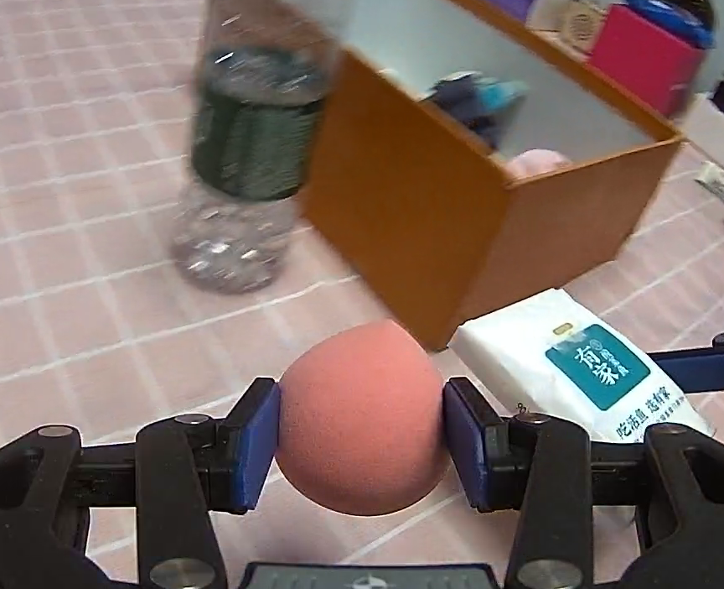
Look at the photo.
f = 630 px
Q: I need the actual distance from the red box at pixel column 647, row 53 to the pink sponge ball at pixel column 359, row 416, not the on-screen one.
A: about 71.1 cm
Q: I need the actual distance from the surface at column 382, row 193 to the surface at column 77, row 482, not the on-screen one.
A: about 26.7 cm
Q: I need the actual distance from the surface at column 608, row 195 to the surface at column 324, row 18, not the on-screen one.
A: about 20.6 cm
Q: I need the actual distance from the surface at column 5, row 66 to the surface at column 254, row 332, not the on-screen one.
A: about 34.2 cm
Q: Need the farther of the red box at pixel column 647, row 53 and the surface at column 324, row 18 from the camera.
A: the red box at pixel column 647, row 53
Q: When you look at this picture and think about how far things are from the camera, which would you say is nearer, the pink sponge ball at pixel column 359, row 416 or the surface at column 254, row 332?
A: the pink sponge ball at pixel column 359, row 416
